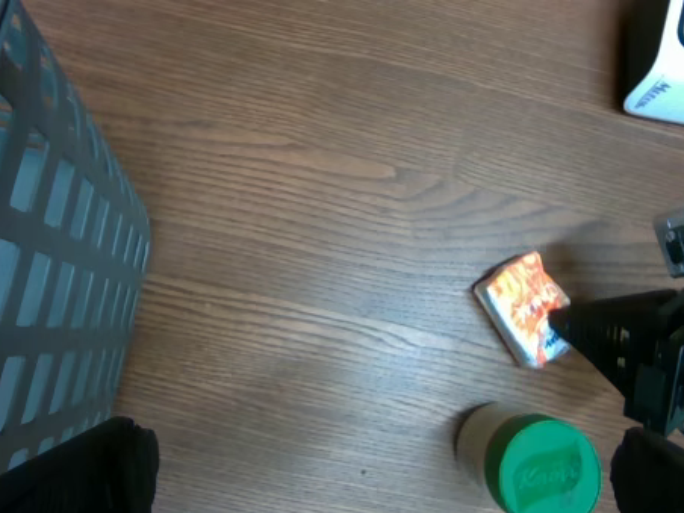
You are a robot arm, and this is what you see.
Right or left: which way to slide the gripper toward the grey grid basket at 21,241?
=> Compared with the jaws, the grey grid basket at 21,241 is off to the left.
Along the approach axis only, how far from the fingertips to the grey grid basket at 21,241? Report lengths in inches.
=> The forward distance from the fingertips along the approach axis to the grey grid basket at 21,241 is 2.9 in.
